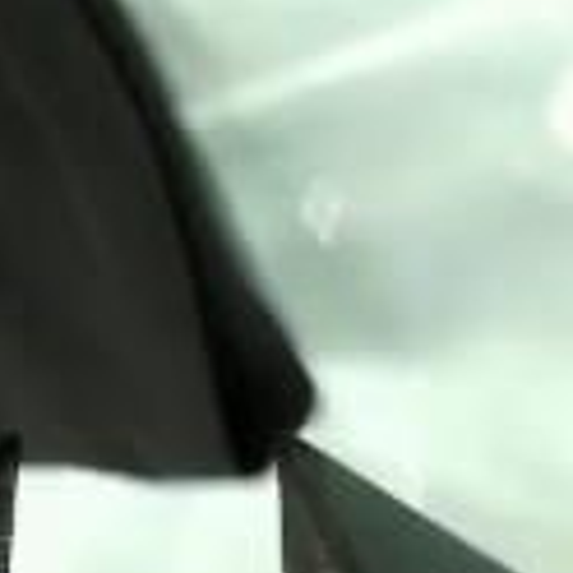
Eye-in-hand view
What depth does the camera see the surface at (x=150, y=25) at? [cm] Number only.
16.0
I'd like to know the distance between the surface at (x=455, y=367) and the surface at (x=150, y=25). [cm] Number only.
7.6
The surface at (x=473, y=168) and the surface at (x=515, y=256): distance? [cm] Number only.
1.6
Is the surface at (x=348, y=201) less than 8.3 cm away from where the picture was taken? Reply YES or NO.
NO
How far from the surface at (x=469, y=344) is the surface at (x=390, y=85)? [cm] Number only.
4.8
